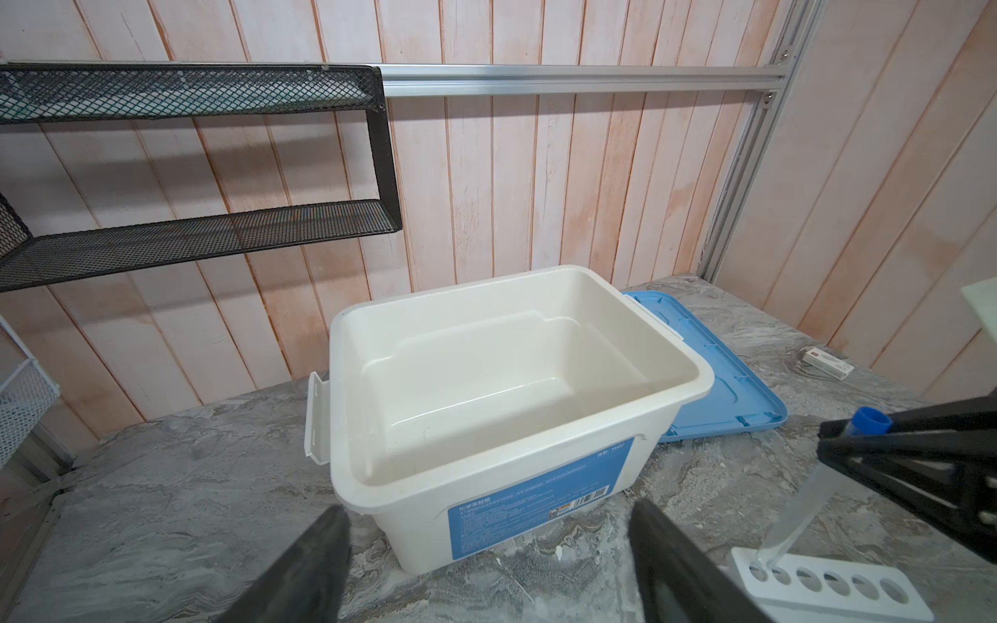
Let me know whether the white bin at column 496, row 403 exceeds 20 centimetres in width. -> Yes
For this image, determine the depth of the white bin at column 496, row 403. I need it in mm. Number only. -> 500
